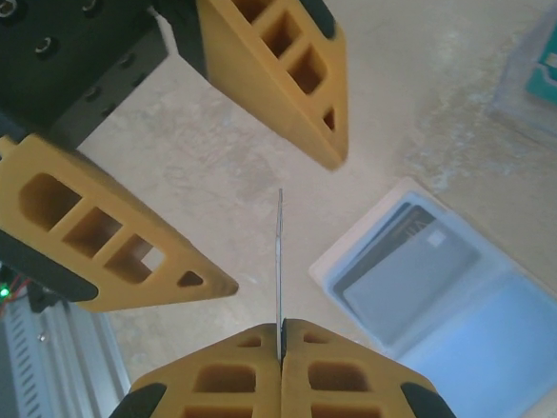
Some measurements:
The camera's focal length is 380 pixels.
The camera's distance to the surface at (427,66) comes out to 311 millimeters.
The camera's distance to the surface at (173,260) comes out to 94 millimeters.
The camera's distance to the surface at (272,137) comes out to 357 millimeters.
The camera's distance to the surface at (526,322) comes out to 220 millimeters.
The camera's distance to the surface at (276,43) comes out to 102 millimeters.
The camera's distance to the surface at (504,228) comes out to 245 millimeters.
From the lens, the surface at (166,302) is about 95 millimeters away.
